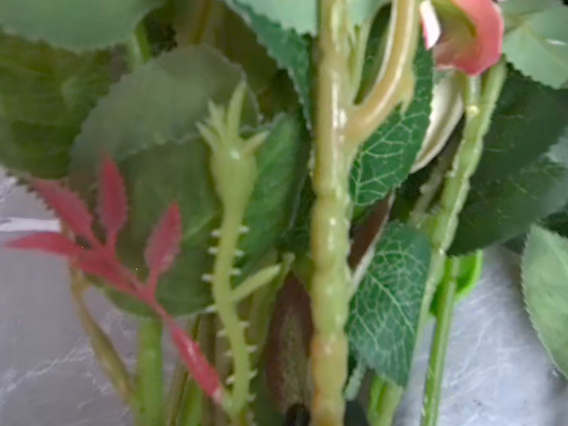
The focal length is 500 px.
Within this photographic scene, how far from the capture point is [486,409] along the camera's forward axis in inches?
6.65

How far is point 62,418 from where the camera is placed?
216 mm

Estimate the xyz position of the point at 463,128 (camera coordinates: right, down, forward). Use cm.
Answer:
(4.7, -2.1, 12.5)

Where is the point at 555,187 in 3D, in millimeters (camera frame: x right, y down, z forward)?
(70, -6, 122)

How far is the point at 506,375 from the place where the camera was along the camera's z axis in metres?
0.168

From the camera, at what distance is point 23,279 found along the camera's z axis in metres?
0.232

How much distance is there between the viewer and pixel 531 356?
167mm

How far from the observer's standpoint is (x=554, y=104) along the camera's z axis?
11.6 cm

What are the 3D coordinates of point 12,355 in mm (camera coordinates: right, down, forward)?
(-111, 53, 227)

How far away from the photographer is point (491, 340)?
0.171m

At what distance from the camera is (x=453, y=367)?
6.83 inches

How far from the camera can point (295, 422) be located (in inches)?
3.51
